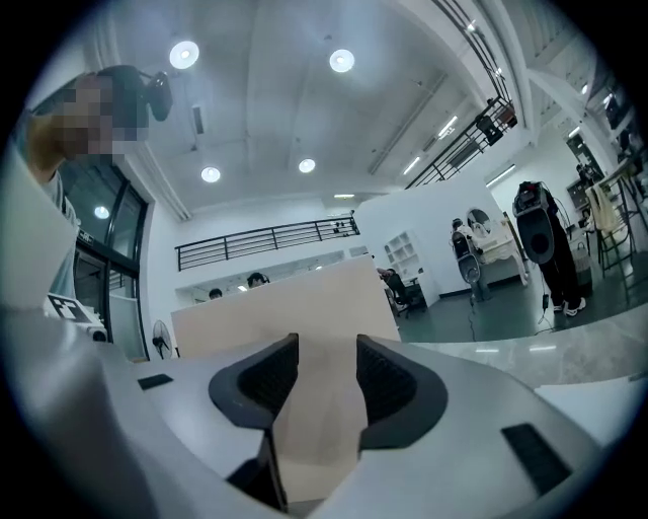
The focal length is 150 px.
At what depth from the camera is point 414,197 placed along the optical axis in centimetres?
319.2

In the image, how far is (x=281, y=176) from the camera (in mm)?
5172

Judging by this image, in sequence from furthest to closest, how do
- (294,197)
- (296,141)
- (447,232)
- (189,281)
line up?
1. (294,197)
2. (296,141)
3. (189,281)
4. (447,232)

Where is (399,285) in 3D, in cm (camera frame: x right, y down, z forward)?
(162.8, 53.7, 324.1)

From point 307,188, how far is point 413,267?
15.015 feet

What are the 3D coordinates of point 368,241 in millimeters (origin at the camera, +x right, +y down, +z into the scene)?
(1341, -654, 4909)

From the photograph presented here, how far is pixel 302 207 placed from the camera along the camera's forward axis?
17.550 feet

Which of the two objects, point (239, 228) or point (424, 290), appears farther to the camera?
point (239, 228)

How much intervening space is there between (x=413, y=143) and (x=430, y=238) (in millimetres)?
5278

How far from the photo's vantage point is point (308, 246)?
4.747 m

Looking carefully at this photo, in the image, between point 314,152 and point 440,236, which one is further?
point 314,152

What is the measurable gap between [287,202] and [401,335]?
523.4cm

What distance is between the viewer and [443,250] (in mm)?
2842

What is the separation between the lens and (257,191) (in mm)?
4719

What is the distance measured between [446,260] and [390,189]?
5.525 metres

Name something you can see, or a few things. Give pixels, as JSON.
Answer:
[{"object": "pink box", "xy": [293, 305]}]

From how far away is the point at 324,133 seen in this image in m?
4.117

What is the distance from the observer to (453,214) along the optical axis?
252.4 centimetres
